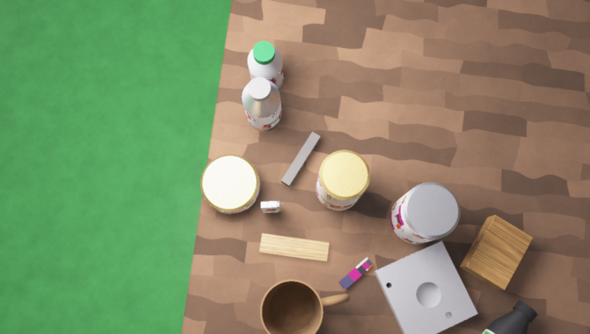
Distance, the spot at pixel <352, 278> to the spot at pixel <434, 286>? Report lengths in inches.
4.7
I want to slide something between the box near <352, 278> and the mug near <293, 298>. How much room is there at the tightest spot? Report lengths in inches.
0.9
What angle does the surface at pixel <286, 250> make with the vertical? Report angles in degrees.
90
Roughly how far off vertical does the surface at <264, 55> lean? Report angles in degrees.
90
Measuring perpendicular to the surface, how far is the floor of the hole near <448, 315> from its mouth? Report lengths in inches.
0.3
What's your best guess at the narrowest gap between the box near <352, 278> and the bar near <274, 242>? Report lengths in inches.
1.3
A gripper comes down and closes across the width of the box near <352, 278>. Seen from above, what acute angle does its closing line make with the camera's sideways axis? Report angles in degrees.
50
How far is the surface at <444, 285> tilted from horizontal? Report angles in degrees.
0
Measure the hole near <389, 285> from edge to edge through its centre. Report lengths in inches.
0.3
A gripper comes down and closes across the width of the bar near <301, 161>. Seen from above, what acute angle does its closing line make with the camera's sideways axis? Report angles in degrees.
33
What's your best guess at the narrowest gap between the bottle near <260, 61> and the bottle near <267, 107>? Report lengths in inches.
0.3
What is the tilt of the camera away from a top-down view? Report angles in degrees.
11
